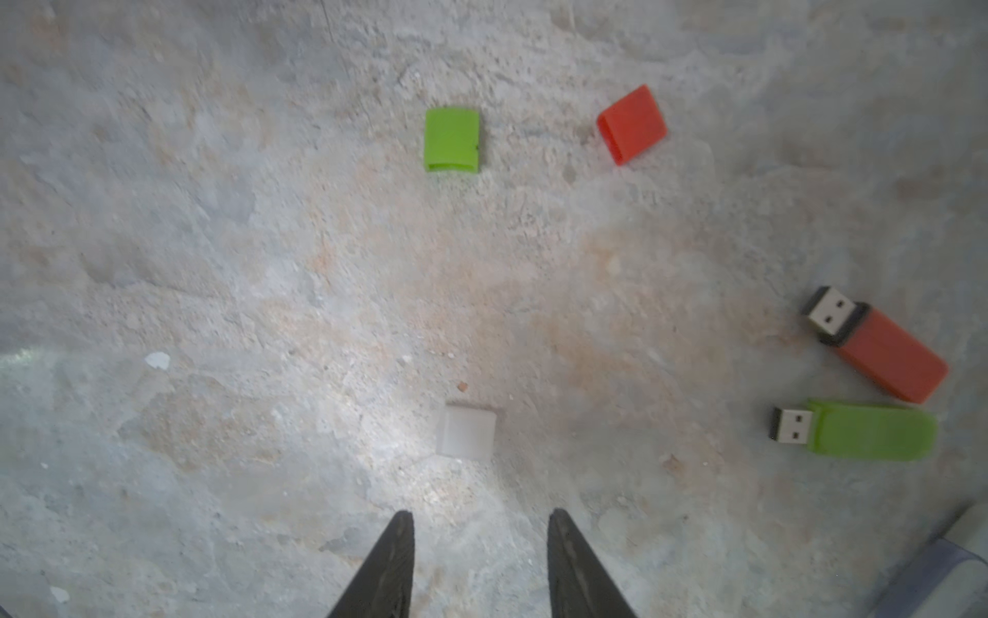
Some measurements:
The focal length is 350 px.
Taking the red cap at 629,123 as the reference point, is the green cap at 451,123 to the right or to the left in the picture?
left

Is a gripper opening of 7.3 mm too small to fit around the green cap at 451,123?
yes

